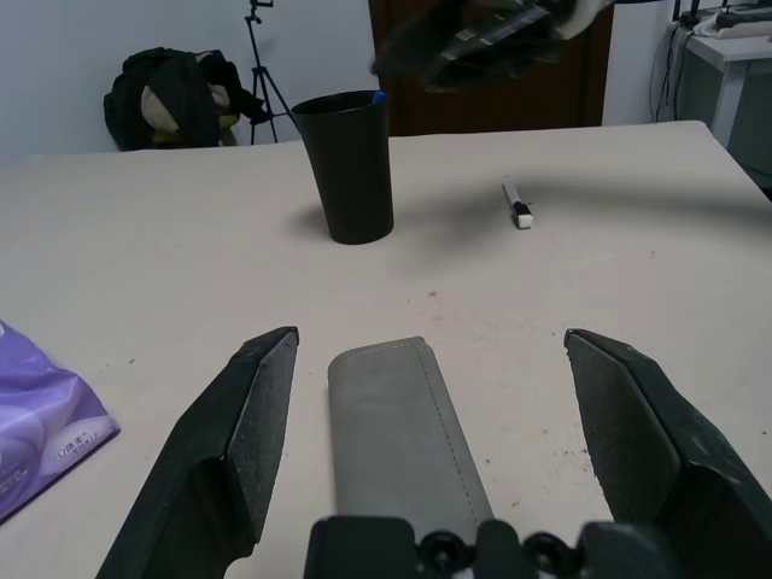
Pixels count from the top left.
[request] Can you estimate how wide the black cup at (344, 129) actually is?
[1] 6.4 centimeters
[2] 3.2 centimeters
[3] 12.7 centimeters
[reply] 1
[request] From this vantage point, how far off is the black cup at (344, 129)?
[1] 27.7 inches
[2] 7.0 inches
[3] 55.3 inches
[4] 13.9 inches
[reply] 4
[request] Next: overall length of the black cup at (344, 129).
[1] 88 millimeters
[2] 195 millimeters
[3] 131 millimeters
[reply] 3
